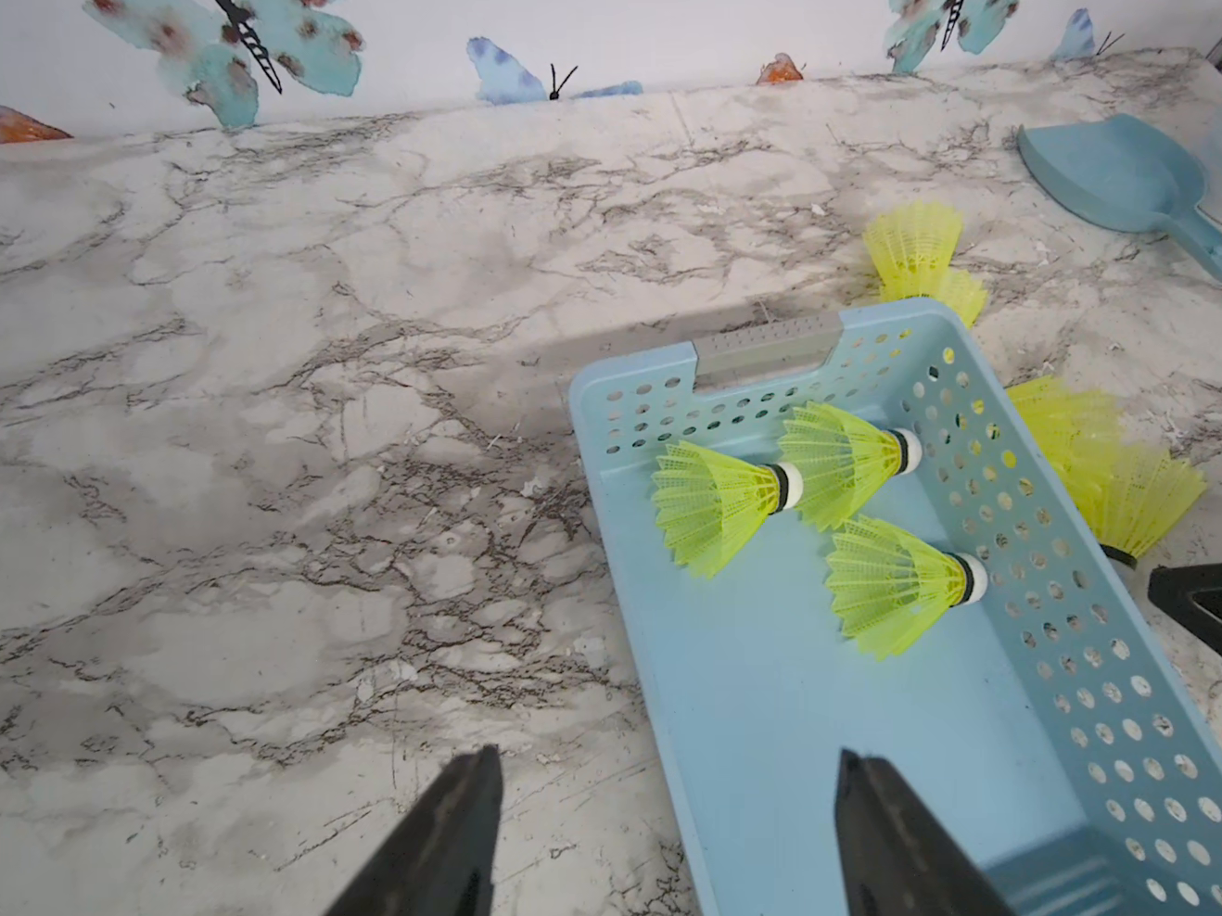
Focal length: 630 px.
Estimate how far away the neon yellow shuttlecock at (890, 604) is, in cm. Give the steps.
Real size ≈ 6.0 cm
Endpoints: (870, 654), (919, 539)
Apparent size = √((919 - 870)² + (654 - 539)²) = 125 px
Depth = focal length × real size / apparent size = 630 × 6.0 / 125 = 30.2 cm
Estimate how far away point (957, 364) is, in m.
0.33
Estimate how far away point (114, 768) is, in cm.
26.4
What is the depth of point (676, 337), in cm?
40.2
